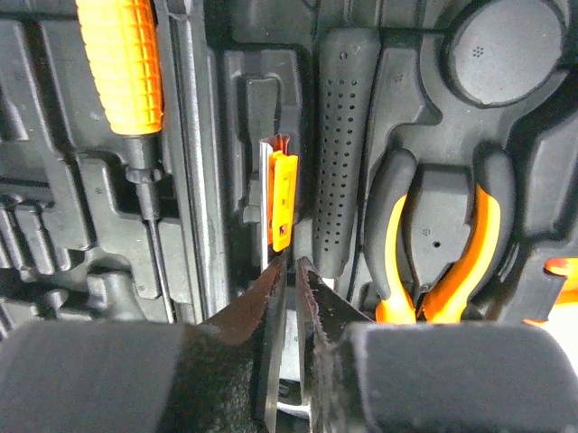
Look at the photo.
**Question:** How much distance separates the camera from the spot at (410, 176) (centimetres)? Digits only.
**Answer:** 13.6

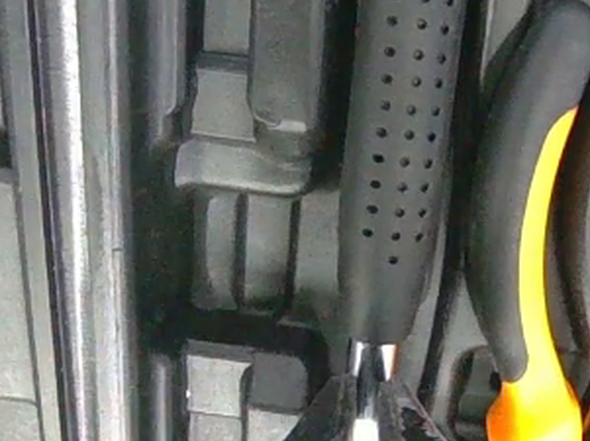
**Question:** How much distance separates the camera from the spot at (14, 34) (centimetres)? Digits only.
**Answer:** 13.3

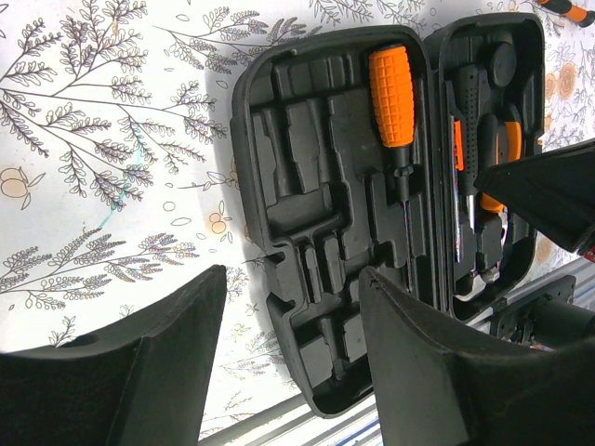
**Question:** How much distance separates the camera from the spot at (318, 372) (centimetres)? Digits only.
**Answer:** 25.4

